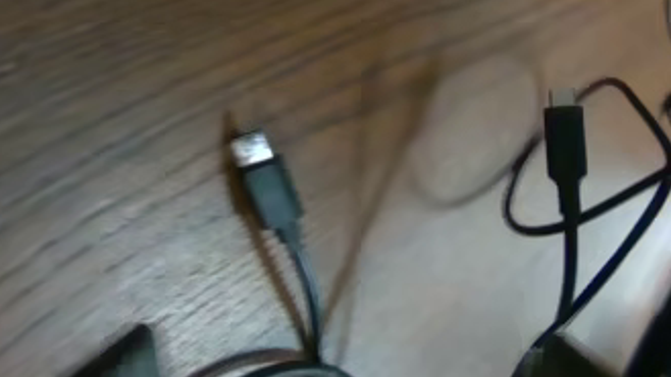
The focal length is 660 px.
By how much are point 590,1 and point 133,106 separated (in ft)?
0.789

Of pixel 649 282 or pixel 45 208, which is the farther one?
pixel 649 282

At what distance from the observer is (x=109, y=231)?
0.422 feet

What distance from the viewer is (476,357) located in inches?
10.71

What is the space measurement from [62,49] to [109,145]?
0.065ft

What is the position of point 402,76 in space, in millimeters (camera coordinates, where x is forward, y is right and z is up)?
(192, 20, 33)

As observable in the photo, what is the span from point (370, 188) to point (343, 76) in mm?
36

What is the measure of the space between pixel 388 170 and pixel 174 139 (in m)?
0.077

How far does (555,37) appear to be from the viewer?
272 millimetres

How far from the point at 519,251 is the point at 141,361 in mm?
224

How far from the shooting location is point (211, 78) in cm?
13.9

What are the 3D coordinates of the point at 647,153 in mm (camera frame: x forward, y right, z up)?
(417, 201, 22)

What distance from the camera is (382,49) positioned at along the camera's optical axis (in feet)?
0.598

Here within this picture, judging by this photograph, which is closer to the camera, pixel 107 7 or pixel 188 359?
pixel 107 7

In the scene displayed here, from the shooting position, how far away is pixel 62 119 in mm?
116

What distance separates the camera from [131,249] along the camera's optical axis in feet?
0.439

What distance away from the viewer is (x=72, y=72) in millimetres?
116

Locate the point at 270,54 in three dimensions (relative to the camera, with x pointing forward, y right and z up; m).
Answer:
(0.151, -0.015, 0.031)

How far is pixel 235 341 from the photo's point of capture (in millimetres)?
162

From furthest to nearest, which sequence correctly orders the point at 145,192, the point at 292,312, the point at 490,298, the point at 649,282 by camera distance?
the point at 649,282
the point at 490,298
the point at 292,312
the point at 145,192

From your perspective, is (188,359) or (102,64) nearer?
(102,64)

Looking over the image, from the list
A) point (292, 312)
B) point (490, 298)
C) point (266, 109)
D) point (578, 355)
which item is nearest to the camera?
point (578, 355)

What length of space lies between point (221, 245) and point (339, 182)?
4.2 cm
